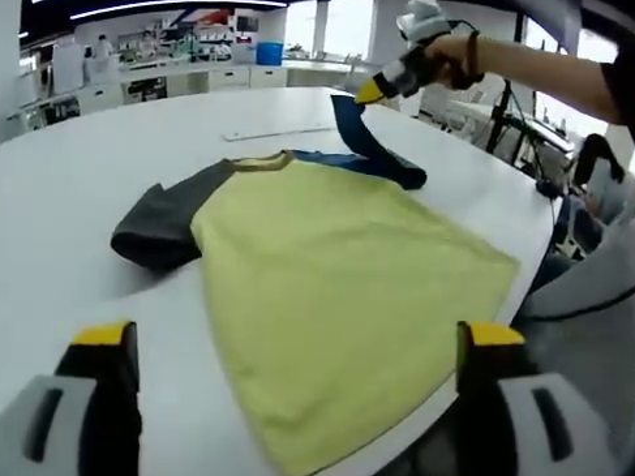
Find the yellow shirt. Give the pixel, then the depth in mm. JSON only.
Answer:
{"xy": [342, 282], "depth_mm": 273}

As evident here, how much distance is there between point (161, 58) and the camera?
397.3 cm

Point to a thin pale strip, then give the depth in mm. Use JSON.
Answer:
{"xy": [278, 133], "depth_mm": 605}

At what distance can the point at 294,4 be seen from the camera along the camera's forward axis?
5.270m

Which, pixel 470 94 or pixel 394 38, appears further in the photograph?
pixel 470 94

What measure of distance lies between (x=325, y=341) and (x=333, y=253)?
110mm

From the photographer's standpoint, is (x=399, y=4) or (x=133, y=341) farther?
(x=399, y=4)

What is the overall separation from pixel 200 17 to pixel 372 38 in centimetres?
427.3

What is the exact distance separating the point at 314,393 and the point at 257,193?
0.910 feet

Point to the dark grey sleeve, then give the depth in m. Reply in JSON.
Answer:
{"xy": [159, 222], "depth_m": 0.266}

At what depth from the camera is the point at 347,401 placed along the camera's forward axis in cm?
17.9

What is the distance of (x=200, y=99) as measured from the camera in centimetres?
85.5

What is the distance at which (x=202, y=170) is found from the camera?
16.34 inches

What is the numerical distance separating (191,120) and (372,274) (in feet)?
2.107

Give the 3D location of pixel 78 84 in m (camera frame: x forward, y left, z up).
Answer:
(1.302, 1.898, 1.186)

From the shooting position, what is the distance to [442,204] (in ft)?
1.424

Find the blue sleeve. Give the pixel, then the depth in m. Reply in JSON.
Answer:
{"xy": [369, 150], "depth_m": 0.454}

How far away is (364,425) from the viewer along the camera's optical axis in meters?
0.164

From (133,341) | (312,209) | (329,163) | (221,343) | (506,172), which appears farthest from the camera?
(506,172)

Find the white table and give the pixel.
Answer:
[9,230]

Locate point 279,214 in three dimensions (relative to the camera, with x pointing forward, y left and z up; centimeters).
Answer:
(34.6, 4.8, 3.0)

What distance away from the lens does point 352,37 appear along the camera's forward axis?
4.771m
